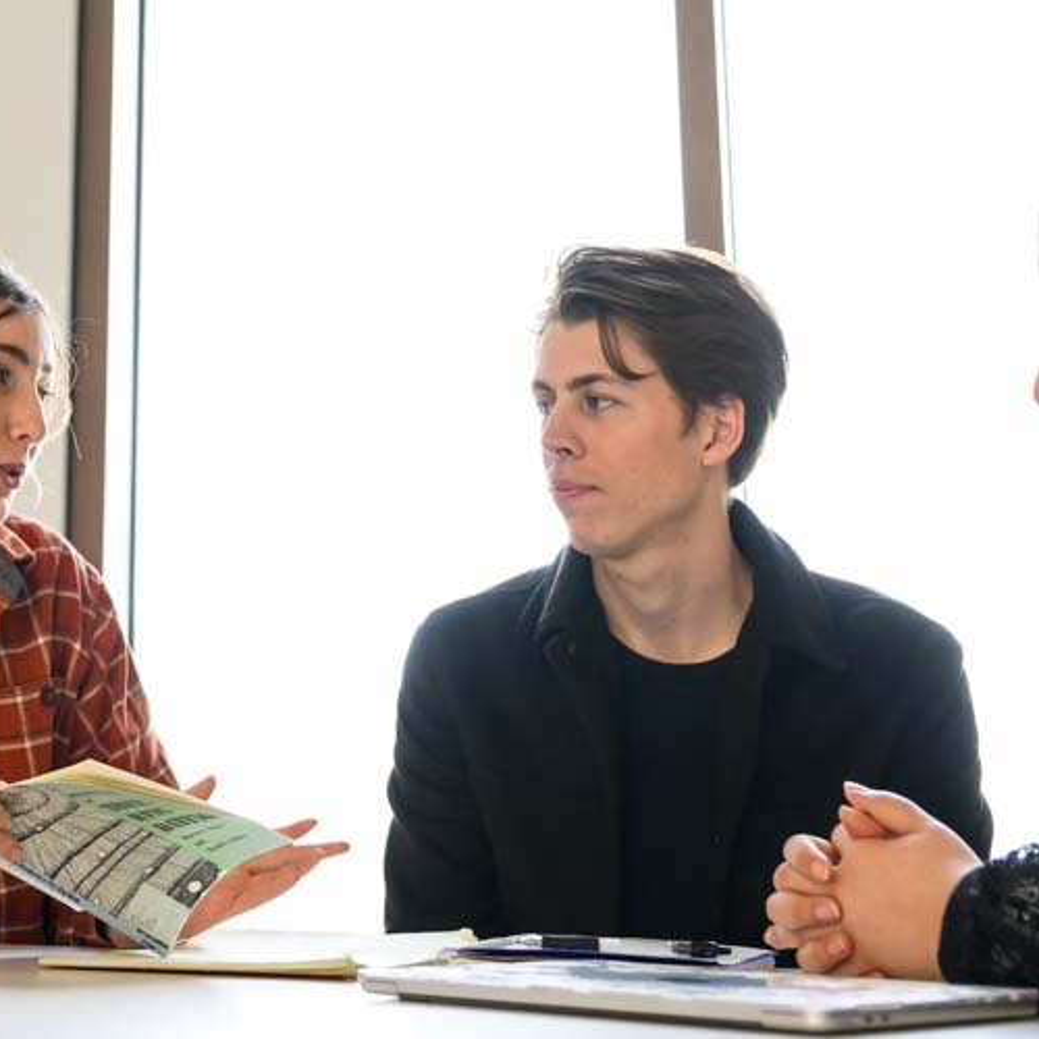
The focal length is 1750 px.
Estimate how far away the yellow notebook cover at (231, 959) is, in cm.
122.9
